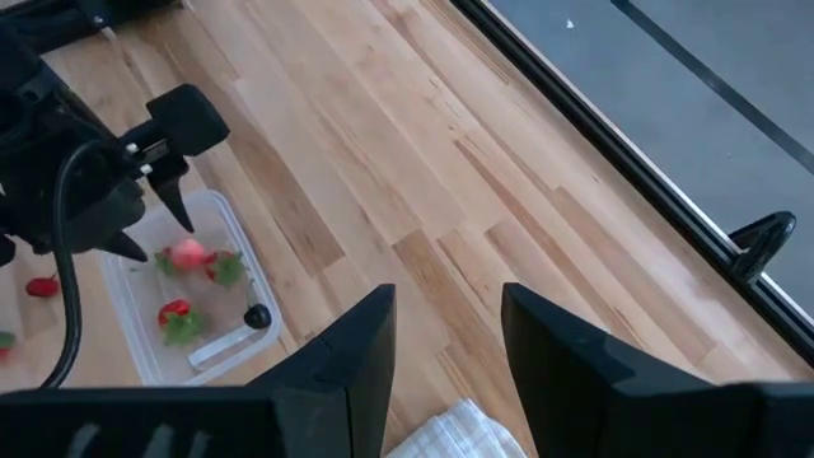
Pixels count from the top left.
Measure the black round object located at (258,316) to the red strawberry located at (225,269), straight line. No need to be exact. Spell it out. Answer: fifty-nine millimetres
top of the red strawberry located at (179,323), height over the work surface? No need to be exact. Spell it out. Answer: thirty-four millimetres
